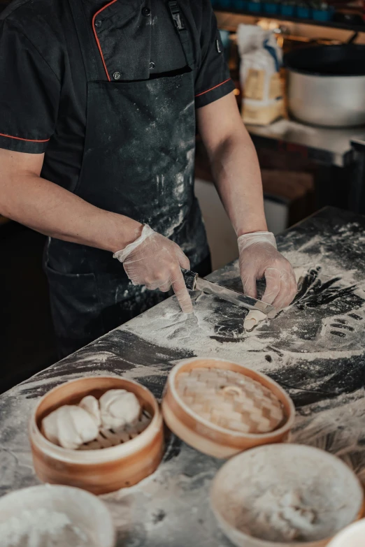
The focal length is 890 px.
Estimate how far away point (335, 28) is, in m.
2.600
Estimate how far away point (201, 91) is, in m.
1.748
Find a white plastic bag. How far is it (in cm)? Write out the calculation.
Position in the image: (260, 75)
Edge pixels: (255, 25), (264, 124)
Size in pixels = √((264 - 255)² + (124 - 25)²) = 99 px
Actual size ≈ 27.7 cm
Depth = focal length · actual size / size in pixels = 890 · 27.7 / 99 = 249.0 cm
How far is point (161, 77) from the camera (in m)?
1.627
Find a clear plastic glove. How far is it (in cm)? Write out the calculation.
Position in the image: (156, 265)
Edge pixels: (133, 242), (191, 303)
Size in pixels = √((191 - 133)² + (303 - 242)²) = 84 px
Actual size ≈ 14.5 cm
Depth = focal length · actual size / size in pixels = 890 · 14.5 / 84 = 153.6 cm
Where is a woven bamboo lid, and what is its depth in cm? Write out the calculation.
Position in the image: (225, 406)
Edge pixels: (165, 394), (292, 420)
Size in pixels = √((292 - 165)² + (420 - 394)²) = 130 px
Actual size ≈ 17.3 cm
Depth = focal length · actual size / size in pixels = 890 · 17.3 / 130 = 118.4 cm
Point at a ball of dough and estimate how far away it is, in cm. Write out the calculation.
Position in the image: (69, 427)
Edge pixels: (42, 425), (98, 429)
Size in pixels = √((98 - 42)² + (429 - 425)²) = 56 px
Actual size ≈ 7.3 cm
Depth = focal length · actual size / size in pixels = 890 · 7.3 / 56 = 116.0 cm
